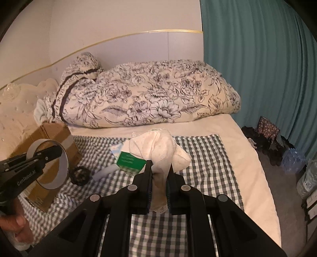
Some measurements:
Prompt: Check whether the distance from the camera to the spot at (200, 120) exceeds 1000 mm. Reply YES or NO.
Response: NO

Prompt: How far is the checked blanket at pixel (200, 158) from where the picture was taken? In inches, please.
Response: 14.0 in

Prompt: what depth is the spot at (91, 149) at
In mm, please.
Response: 438 mm

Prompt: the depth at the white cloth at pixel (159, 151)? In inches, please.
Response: 4.3 in

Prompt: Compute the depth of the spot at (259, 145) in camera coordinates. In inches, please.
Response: 45.8 in

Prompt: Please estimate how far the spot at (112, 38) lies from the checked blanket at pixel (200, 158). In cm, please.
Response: 136.1 cm

